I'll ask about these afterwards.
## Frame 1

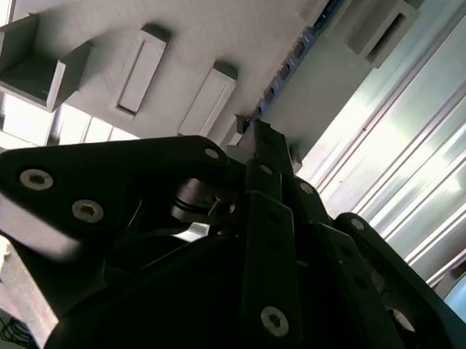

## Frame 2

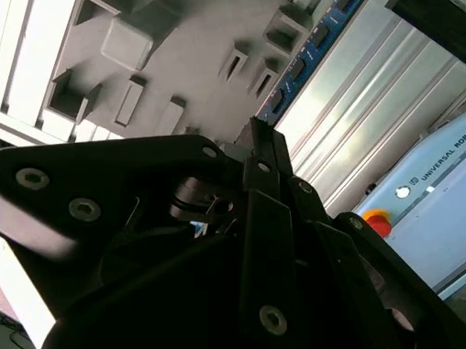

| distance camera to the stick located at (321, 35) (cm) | 16.4 |
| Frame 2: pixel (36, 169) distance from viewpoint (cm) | 7.6 |
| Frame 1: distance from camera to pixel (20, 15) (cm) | 21.2 |
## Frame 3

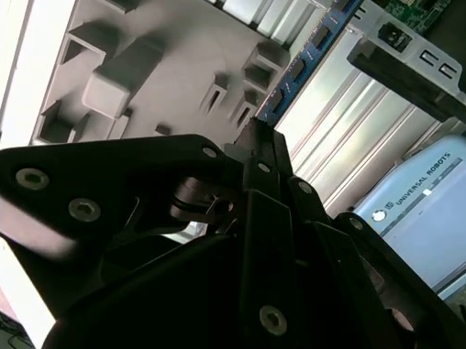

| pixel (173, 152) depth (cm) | 10.3 |
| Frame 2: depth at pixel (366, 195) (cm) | 43.3 |
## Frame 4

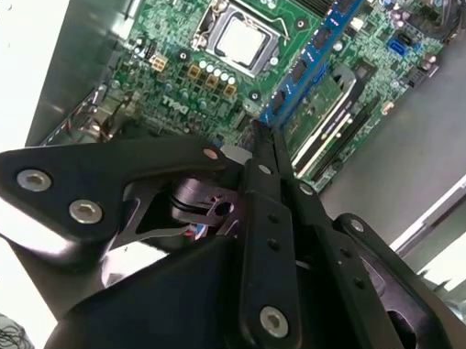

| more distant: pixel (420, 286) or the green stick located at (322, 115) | green stick located at (322, 115) |
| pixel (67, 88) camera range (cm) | 24.6 |
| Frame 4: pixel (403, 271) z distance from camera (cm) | 10.7 |
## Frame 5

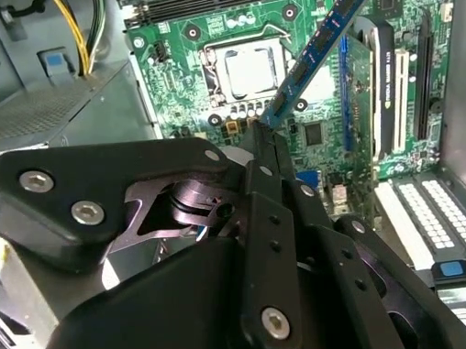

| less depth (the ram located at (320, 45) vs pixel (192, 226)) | pixel (192, 226) |
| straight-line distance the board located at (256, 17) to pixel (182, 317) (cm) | 25.2 |
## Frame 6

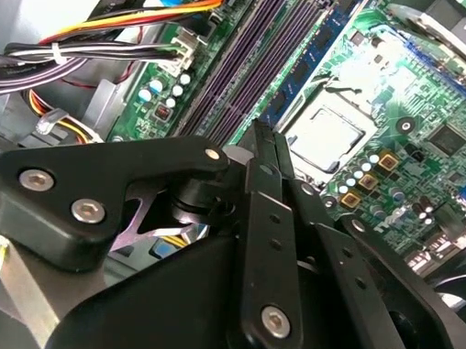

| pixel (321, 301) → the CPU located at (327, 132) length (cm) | 16.3 |
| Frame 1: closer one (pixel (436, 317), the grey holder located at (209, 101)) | pixel (436, 317) |
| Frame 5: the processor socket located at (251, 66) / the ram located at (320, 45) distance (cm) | 12.4 |
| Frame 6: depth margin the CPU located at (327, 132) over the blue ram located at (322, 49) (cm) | 4.4 |
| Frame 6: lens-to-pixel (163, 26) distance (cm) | 21.2 |
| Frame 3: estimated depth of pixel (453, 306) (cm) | 179.1 |
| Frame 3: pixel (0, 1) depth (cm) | 34.7 |
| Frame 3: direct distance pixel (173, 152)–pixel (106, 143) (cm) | 1.8 |
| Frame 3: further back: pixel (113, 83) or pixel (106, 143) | pixel (113, 83) |
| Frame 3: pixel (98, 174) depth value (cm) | 8.3 |
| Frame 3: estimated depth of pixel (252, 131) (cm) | 15.2 |
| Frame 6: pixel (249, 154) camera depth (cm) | 14.1 |
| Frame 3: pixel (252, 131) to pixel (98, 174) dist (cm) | 8.1 |
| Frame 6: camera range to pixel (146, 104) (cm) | 23.3 |
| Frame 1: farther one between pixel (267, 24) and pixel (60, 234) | pixel (267, 24) |
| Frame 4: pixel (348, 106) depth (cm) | 27.2 |
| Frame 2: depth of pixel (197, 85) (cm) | 38.4 |
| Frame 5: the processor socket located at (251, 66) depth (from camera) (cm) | 28.6 |
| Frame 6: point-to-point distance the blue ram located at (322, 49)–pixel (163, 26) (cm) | 9.4 |
